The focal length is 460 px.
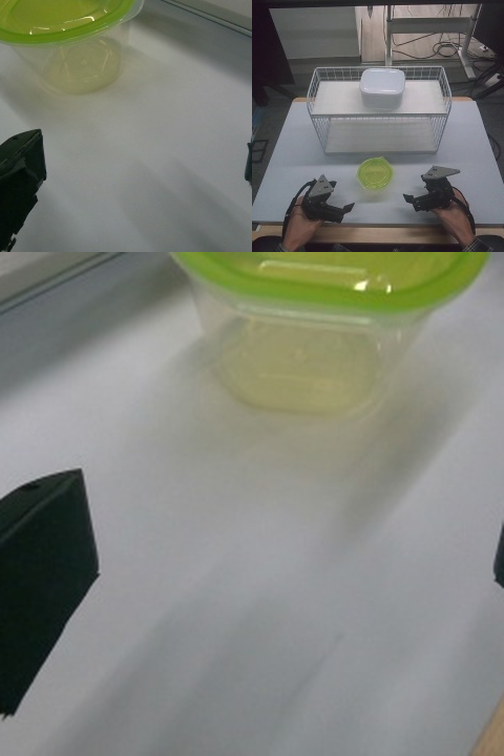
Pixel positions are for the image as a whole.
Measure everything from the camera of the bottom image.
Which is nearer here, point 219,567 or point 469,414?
point 219,567

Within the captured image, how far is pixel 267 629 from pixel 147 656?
0.115ft

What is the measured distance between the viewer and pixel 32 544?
75mm

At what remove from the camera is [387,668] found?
13.0 cm

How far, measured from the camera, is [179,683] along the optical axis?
12.6cm

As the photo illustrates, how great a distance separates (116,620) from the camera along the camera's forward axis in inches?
5.29

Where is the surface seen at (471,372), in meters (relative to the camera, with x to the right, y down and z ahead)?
(0.097, -0.058, 0.197)

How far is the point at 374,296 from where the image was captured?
0.386ft

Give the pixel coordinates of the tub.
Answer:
(328,324)

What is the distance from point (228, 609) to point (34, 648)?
0.069 meters

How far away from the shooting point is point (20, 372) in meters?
0.184

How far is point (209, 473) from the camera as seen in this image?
0.163m

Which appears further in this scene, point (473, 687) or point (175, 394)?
point (175, 394)

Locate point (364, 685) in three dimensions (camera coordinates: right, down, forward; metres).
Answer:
(0.032, 0.051, 0.128)

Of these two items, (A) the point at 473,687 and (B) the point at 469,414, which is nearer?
(A) the point at 473,687

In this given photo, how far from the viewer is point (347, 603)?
0.459ft

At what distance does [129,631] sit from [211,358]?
0.117 meters

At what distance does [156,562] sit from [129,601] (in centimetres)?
1.5
